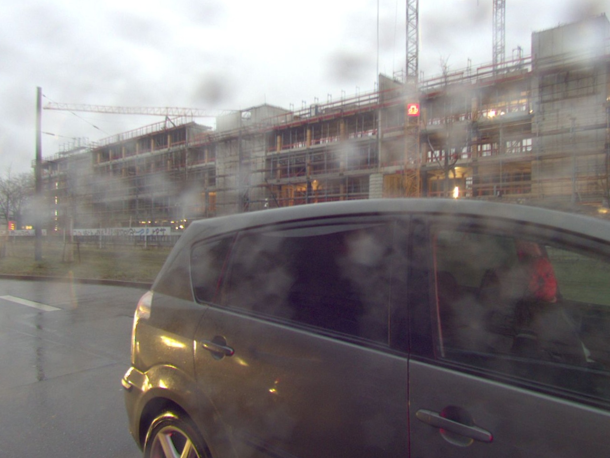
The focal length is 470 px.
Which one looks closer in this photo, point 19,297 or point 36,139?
point 19,297

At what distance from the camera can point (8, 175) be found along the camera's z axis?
30.1 m

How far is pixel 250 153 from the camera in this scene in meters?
68.2

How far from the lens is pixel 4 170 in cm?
3011

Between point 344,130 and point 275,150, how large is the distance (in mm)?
11512

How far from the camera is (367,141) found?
53.8 m

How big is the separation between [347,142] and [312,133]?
601 centimetres

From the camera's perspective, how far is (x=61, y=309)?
8884 mm

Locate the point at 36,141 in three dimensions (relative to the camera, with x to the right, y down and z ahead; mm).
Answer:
(-15449, -4912, 27012)

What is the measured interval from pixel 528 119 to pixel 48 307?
143 ft

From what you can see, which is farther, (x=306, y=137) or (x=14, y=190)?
(x=306, y=137)

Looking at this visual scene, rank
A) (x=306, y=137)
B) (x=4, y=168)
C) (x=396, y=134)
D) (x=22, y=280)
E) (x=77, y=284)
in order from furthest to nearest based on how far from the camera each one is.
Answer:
(x=306, y=137)
(x=396, y=134)
(x=4, y=168)
(x=22, y=280)
(x=77, y=284)

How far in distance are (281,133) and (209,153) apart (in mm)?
16418

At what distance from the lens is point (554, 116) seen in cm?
4145

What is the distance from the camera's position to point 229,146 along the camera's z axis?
7094cm

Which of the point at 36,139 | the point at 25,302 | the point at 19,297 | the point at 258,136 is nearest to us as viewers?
the point at 25,302

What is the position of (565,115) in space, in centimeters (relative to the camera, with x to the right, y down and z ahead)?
(2249, -951, 4088)

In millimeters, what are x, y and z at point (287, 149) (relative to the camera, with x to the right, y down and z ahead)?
(-2553, -11337, 69142)

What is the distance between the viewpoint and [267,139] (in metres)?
66.1

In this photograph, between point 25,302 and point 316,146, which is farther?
point 316,146

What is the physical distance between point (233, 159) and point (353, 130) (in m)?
18.7

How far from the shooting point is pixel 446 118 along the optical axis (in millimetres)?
10443

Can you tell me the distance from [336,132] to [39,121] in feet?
139
